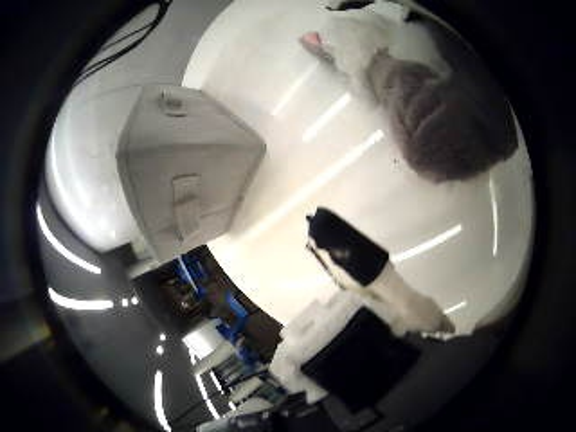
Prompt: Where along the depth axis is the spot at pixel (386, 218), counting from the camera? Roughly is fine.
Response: 106 millimeters

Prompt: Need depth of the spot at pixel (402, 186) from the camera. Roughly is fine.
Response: 90 millimeters

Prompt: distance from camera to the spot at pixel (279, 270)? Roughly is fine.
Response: 220 millimeters

